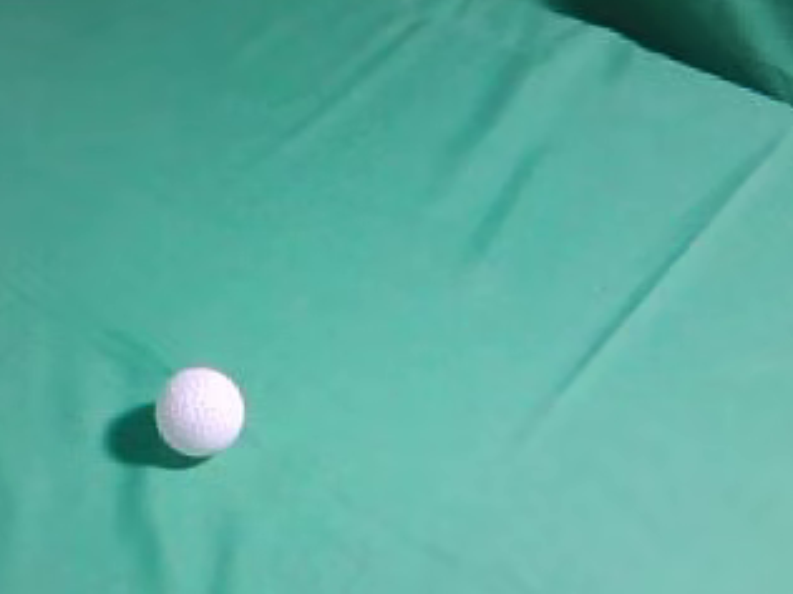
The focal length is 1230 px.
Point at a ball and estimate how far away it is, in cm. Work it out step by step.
Position in the image: (202, 401)
Opposite edges: (157, 412), (245, 412)
Span in the image = 245 − 157 = 88 px
Physical span ≈ 3.9 cm
Distance from the camera = focal length × physical span ÷ span in the image = 1230 × 3.9 ÷ 88 = 54.5 cm
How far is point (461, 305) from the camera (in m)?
0.622
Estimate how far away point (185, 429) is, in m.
0.544
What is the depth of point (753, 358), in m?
0.587
